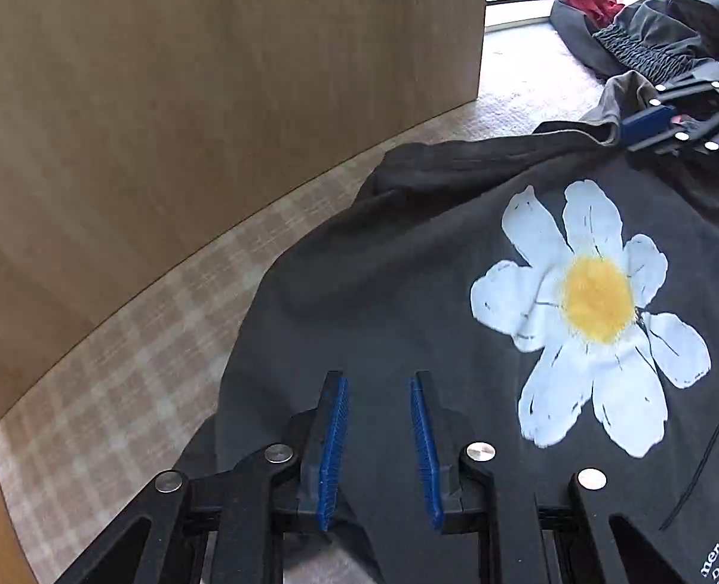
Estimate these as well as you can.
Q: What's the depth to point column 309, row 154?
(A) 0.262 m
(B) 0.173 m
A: A
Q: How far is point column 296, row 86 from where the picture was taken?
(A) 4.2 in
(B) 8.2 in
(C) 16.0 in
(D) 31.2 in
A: B
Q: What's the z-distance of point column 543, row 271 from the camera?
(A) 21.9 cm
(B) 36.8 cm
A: A
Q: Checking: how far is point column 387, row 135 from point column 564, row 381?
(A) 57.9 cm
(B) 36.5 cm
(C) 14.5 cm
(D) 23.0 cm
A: D
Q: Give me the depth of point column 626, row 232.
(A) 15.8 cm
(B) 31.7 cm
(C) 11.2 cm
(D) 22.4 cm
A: D
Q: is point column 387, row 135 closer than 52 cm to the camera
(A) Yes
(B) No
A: A
